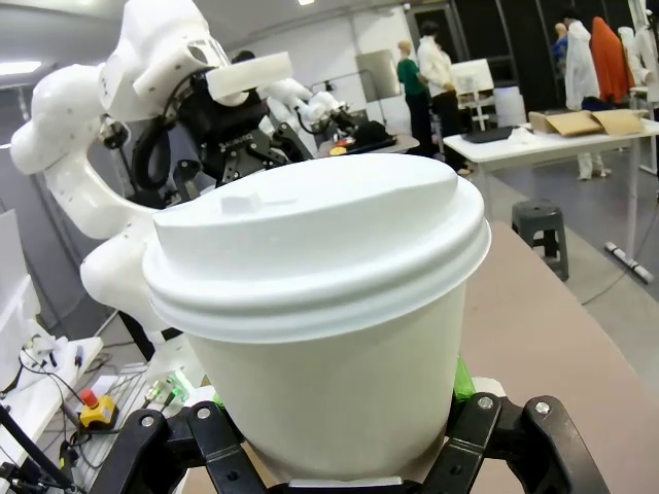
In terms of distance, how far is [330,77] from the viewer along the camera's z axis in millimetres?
5755

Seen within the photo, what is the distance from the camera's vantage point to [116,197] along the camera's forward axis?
0.67m

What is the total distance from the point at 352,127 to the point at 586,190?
2451 mm

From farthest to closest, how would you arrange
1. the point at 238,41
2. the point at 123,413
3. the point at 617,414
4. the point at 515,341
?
the point at 238,41
the point at 123,413
the point at 515,341
the point at 617,414

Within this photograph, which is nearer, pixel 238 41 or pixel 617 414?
pixel 617 414

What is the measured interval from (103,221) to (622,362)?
900mm

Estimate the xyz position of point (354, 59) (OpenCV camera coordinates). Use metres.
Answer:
(0.418, -3.254, 5.630)

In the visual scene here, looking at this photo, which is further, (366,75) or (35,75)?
(366,75)

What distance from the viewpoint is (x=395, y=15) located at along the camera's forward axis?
5.29 metres

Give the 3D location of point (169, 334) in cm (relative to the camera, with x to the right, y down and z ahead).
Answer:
(-33.2, 16.4, 72.0)

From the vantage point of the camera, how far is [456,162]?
3.84 m

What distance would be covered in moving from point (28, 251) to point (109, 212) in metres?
3.13

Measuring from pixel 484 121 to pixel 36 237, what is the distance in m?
5.31

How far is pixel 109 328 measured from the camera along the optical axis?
301.5 centimetres

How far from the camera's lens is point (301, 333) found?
2.36 inches

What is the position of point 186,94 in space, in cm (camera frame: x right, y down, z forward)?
(-13.9, -15.8, 32.6)

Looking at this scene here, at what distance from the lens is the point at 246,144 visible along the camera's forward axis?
1.195 ft

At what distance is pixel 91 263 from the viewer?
59.0 cm

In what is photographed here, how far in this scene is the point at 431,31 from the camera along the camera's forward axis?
3577 mm

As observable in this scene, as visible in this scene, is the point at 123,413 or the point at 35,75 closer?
the point at 123,413

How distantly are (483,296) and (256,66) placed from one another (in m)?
0.51

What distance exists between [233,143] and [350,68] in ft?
20.11

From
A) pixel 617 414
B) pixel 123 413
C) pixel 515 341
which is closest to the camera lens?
pixel 617 414
